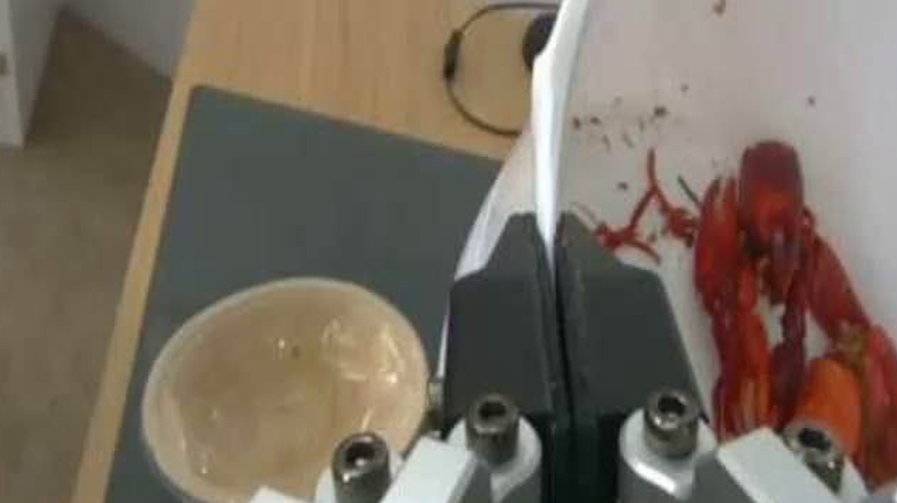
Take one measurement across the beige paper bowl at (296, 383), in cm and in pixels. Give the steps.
True size ≈ 20.8 cm
Opposite edges: (151, 456), (411, 326)
Size in pixels = √((411 - 151)² + (456 - 326)²) = 291 px
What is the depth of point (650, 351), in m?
0.102
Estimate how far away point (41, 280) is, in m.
1.359
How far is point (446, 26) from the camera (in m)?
0.952
